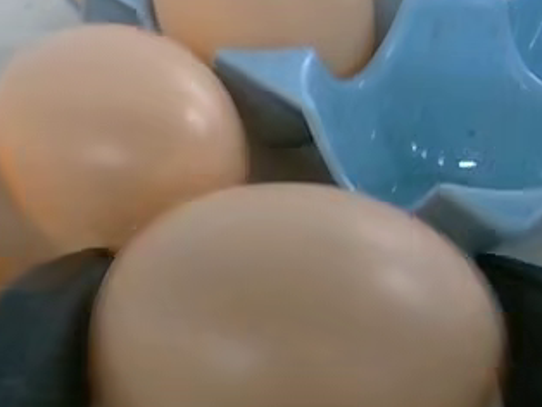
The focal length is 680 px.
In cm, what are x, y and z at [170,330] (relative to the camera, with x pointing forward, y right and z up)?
(7.2, -1.1, -1.4)

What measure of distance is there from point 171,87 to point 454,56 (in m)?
0.047

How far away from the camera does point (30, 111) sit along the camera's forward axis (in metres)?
0.100

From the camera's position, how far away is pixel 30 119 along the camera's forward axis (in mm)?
100

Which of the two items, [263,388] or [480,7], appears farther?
[480,7]

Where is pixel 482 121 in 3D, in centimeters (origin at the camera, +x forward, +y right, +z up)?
(12.0, 3.6, 1.4)

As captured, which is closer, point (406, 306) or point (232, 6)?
point (406, 306)

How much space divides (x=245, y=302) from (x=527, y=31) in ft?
0.298

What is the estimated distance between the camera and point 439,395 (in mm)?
71

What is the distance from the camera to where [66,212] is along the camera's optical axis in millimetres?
102

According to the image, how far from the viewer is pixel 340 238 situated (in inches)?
2.99

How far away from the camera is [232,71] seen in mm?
111

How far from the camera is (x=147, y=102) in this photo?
0.103 m

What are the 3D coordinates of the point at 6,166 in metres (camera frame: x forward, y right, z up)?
(0.103, -0.040, 0.006)

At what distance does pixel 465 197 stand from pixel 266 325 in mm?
45

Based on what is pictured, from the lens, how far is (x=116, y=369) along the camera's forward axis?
75mm

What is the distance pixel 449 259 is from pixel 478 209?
25 mm

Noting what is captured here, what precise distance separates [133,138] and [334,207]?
36 mm

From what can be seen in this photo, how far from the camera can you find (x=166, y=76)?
10.6cm

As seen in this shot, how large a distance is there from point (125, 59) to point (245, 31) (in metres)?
0.021

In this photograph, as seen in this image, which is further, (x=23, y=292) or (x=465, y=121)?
(x=465, y=121)
